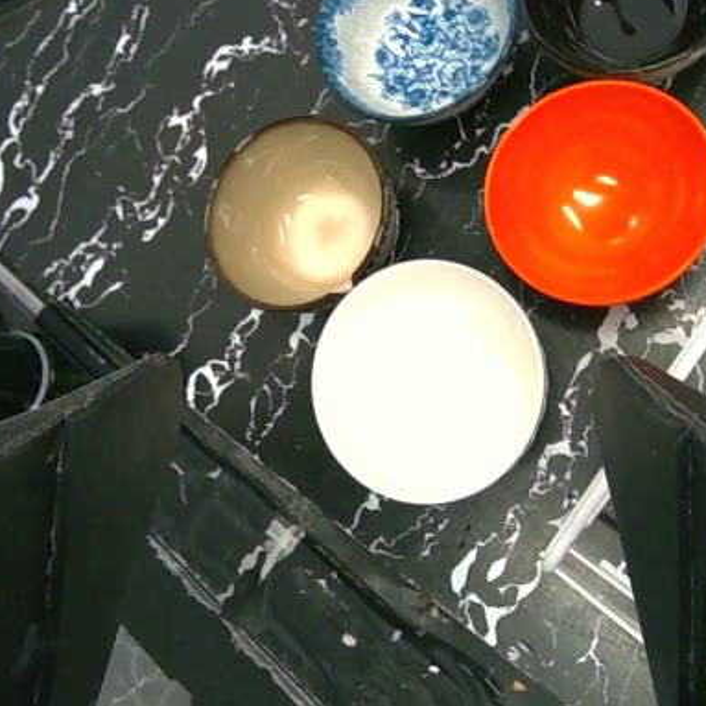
For the tan bowl @ [301, 223] to line up with the gripper, a person would need to move it in this view to the right.
Compared with the jaws, the white bowl @ [428, 371] is further to the right in the image.
Along the image's vertical axis, the white bowl @ [428, 371] is displaced from the tan bowl @ [301, 223] in this direction: down.
